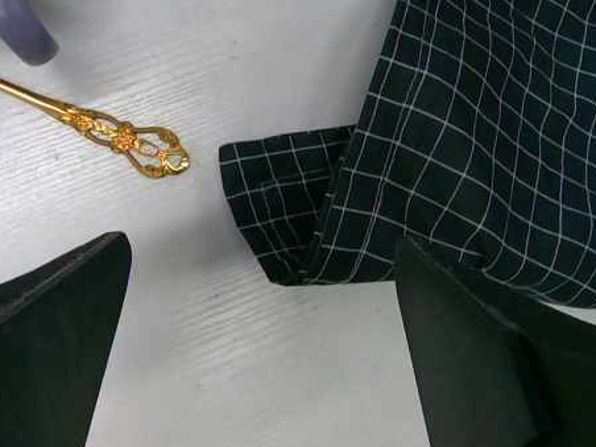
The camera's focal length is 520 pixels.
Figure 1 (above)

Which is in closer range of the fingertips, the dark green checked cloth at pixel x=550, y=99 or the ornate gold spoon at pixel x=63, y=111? Looks like the ornate gold spoon.
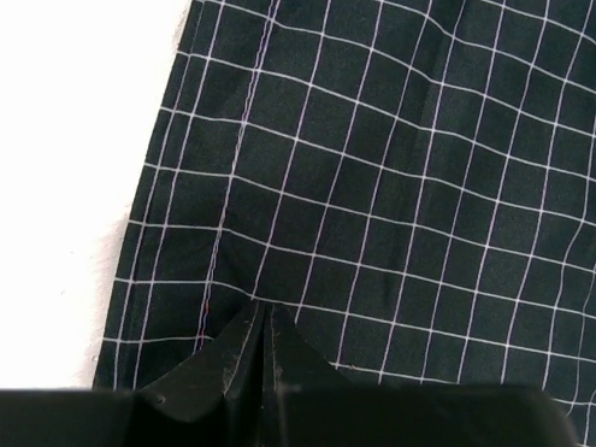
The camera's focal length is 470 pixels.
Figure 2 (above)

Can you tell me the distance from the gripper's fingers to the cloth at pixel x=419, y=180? Approximately 6.6 cm.
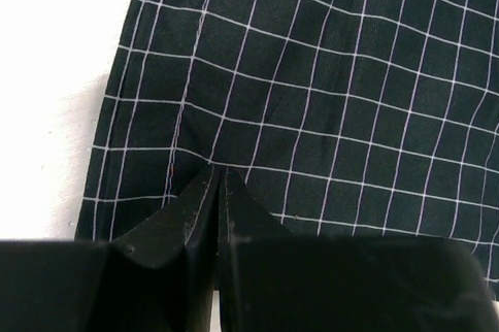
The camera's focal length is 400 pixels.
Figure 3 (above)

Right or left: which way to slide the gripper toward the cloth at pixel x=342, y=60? Right, that's it.
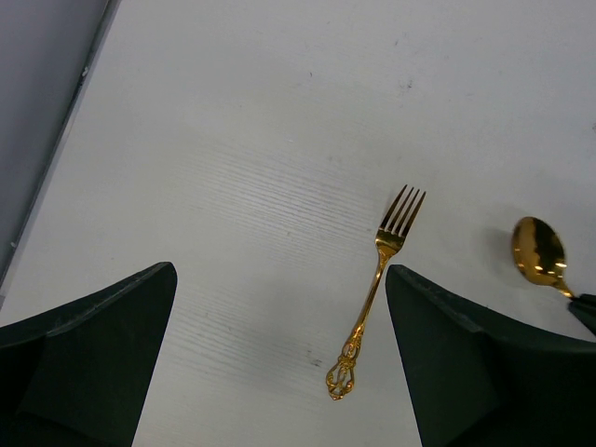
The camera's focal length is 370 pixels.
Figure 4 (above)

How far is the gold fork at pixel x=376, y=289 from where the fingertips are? The fingertips are 20.7 cm from the gold fork at pixel x=376, y=289.
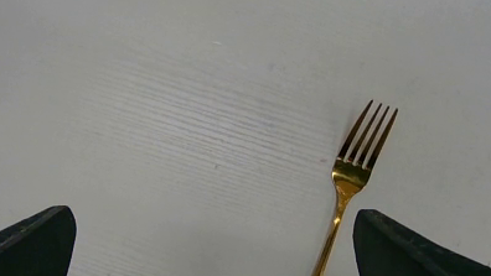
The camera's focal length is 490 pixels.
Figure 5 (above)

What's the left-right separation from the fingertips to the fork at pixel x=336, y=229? Around 7.7 cm to the right.
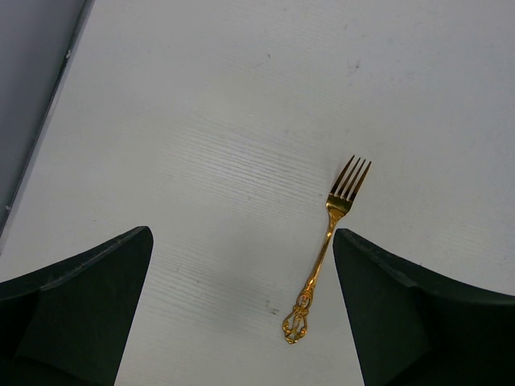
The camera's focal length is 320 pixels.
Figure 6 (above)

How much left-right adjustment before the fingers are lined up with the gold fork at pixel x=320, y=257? Estimate: 7.4 cm to the right.
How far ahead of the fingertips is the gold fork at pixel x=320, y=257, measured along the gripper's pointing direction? Approximately 7.8 cm.
